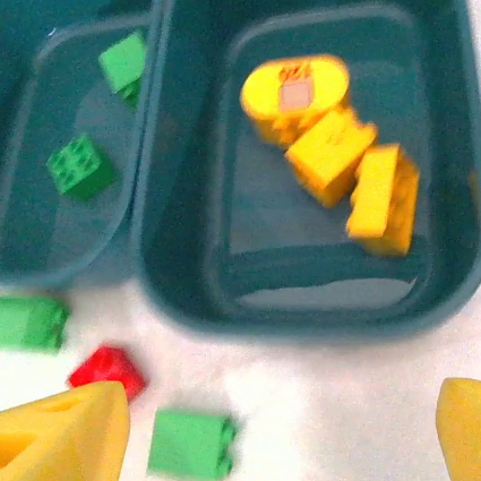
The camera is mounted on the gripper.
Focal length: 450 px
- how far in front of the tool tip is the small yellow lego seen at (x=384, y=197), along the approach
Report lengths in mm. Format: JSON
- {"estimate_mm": 140}
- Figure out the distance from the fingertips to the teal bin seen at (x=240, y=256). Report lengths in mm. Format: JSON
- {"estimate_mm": 179}
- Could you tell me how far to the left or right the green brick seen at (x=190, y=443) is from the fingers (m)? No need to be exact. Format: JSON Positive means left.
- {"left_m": 0.05}
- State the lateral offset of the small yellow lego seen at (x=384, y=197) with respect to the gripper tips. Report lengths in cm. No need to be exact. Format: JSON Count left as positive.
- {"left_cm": -5}
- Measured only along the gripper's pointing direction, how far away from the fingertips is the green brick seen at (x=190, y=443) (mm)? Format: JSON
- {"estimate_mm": 90}
